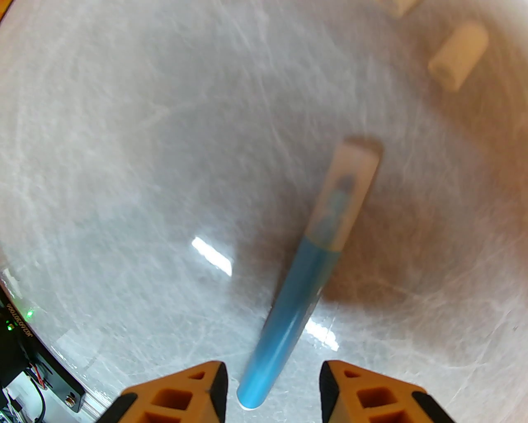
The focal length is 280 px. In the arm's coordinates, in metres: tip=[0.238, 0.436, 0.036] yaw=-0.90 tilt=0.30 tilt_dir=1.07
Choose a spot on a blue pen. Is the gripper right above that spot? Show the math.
Blue pen: at (297, 297)
Going straight down, the gripper lands at: (277, 337)
Offset right in the picture ~ 0.008 m
Offset up in the picture ~ 0.020 m
Picture right, in the arm's axes = (cos(yaw), sin(yaw)) = (cos(-0.90), sin(-0.90)) = (0.622, -0.783)
Picture up, in the arm's axes = (-sin(yaw), cos(yaw)) = (0.783, 0.622)
Move = offset right * picture right + offset up * picture up = 0.008 * (0.622, -0.783) + 0.020 * (0.783, 0.622) = (0.021, 0.006) m
Goal = tip + move = (0.238, 0.436) + (0.021, 0.006) = (0.259, 0.442) m
Length of the move = sqrt(0.021**2 + 0.006**2) = 0.022 m
Lined up (within 0.02 m)? 0.022 >= 0.02, so no
